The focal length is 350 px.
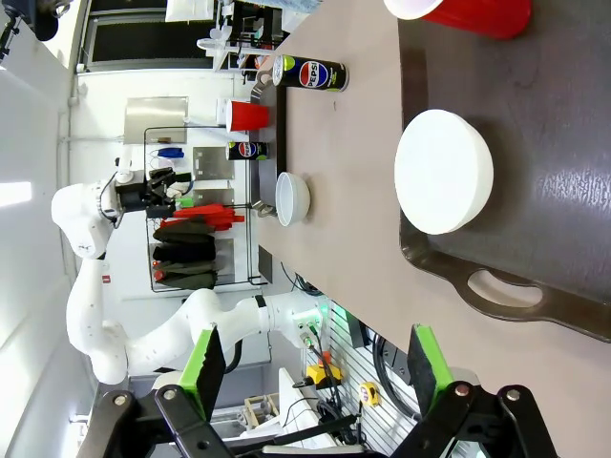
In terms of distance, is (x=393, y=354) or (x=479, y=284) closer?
(x=479, y=284)

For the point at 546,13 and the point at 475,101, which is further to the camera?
the point at 475,101

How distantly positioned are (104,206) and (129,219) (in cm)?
362.8

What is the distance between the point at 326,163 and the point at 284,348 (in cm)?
338.5

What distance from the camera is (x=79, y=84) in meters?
3.293

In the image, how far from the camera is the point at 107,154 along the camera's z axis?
358.9 cm

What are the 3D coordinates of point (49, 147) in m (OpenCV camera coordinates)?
(-2.682, -0.926, 2.819)

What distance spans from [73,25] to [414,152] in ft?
14.788

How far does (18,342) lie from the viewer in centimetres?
199.3

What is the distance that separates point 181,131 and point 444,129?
4.139 meters

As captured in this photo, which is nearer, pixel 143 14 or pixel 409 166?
pixel 409 166

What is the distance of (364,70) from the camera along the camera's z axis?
0.474m

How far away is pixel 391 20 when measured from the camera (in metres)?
0.395

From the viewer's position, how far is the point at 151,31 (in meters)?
3.564

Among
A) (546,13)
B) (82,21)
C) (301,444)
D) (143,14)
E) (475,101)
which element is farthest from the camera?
(143,14)

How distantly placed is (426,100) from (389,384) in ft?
1.968

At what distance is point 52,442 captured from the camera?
2110mm

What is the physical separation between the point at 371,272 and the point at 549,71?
0.365m

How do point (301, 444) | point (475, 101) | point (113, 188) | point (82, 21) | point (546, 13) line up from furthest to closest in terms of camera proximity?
point (82, 21), point (301, 444), point (113, 188), point (475, 101), point (546, 13)

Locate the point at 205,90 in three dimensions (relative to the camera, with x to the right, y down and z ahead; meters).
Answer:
(-1.252, -1.818, 3.927)

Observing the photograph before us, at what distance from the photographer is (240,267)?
4487mm

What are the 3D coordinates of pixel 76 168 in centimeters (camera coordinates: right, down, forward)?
(-275.1, -81.2, 346.0)

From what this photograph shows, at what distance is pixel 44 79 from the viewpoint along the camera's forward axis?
8.030 ft
